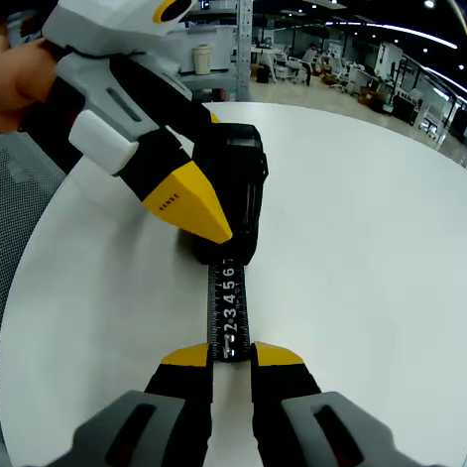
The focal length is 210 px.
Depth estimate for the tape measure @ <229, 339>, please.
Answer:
Depth: 113 millimeters.
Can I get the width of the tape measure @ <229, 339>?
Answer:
Somewhere near 23 millimeters.
